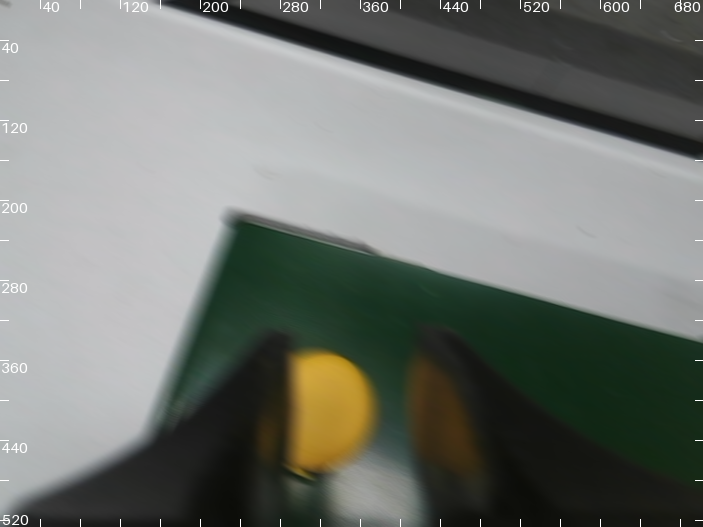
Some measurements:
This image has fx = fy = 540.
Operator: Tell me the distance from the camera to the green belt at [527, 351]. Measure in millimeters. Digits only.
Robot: 271
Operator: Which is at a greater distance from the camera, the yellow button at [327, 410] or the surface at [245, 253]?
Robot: surface at [245, 253]
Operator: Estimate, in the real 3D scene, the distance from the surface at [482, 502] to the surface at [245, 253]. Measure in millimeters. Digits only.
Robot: 210
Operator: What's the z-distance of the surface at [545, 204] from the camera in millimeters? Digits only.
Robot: 387
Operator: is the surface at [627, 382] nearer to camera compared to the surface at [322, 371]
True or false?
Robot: false
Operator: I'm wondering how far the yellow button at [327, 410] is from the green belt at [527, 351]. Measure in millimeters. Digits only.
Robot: 127
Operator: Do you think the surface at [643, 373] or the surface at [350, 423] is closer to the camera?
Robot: surface at [350, 423]
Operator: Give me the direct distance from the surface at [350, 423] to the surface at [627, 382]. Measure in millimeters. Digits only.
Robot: 161
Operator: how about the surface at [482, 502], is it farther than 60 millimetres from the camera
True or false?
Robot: true
